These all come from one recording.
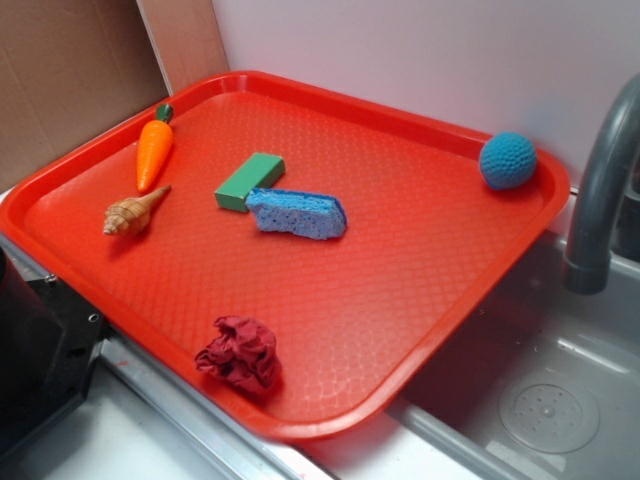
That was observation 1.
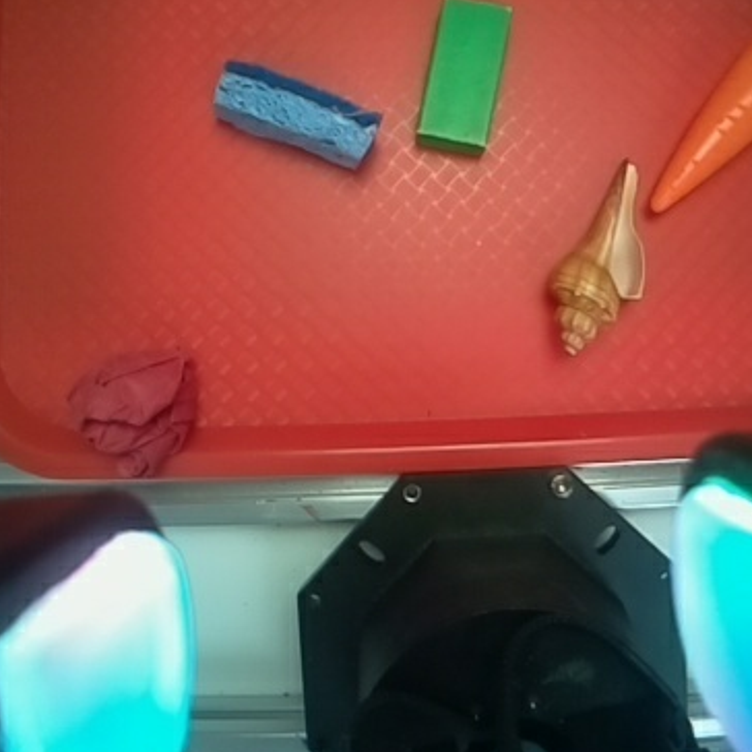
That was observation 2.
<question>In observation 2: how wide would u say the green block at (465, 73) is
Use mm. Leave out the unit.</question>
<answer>31</answer>
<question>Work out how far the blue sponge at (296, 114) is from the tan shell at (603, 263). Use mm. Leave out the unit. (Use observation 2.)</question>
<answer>139</answer>
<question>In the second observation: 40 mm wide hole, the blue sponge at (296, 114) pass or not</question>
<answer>yes</answer>
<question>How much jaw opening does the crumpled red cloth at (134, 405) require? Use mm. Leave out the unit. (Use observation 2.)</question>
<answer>50</answer>
